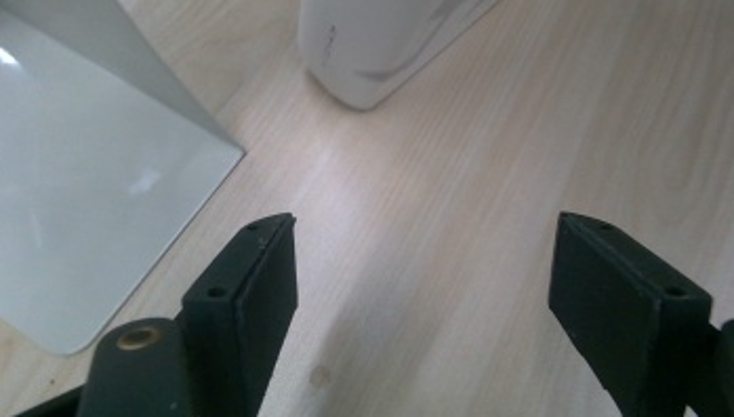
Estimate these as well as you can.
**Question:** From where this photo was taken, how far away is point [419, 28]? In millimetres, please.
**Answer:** 133 millimetres from the camera.

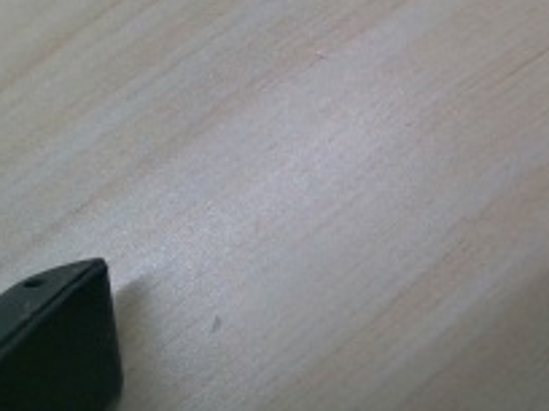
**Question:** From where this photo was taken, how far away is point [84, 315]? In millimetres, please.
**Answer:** 78 millimetres from the camera.

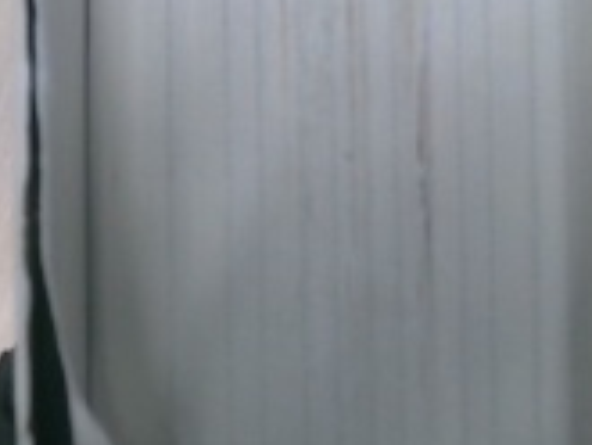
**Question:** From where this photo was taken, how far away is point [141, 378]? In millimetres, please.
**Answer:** 65 millimetres from the camera.

